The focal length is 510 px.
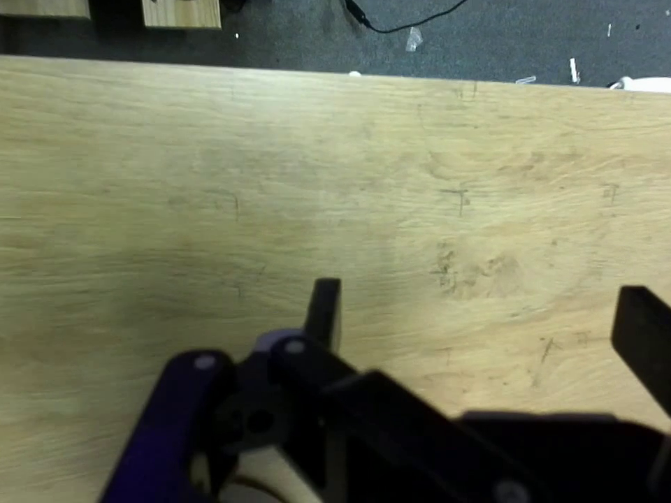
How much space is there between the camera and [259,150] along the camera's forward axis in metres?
0.31

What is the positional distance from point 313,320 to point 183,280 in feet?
0.68

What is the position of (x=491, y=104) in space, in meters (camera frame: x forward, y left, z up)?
(0.334, -0.103, 0.098)

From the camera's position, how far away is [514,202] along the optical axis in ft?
1.17

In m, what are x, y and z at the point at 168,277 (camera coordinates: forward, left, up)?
(0.317, 0.100, -0.016)

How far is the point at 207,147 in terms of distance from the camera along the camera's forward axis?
0.993 ft

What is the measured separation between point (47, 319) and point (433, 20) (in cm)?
113.2

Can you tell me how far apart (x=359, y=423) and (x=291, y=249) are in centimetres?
24.8

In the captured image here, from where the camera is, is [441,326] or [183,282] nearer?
[183,282]

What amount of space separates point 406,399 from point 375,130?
0.833ft

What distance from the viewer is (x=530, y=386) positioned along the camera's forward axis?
1.321 feet

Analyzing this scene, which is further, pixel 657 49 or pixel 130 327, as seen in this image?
pixel 657 49

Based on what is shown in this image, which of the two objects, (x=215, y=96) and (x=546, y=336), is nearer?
(x=215, y=96)

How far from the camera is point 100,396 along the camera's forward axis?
1.070 feet

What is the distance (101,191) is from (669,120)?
393mm

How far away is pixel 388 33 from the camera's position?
1177 millimetres

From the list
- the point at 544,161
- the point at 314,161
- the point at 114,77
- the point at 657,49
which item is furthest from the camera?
the point at 657,49

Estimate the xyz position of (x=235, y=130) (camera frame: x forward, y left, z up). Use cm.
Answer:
(30.3, 5.8, 7.1)

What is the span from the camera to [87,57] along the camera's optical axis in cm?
106.4

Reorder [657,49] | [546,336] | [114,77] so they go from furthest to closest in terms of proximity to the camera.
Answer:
[657,49] > [546,336] > [114,77]

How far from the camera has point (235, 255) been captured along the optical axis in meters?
0.32

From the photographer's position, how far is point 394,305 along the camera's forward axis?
1.171 feet

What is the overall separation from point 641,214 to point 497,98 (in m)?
0.16
